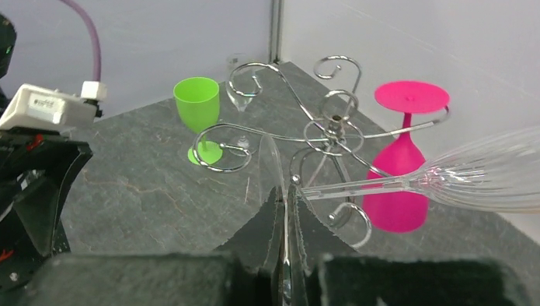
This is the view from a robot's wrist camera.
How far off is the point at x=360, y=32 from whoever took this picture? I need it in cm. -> 79.2 centimetres
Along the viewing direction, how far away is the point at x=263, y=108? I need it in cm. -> 87.2 centimetres
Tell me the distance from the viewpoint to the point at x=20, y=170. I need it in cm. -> 35.9 centimetres
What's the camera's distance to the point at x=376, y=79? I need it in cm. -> 80.8 centimetres
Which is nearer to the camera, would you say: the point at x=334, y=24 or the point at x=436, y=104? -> The point at x=436, y=104
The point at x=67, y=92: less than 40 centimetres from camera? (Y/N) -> N
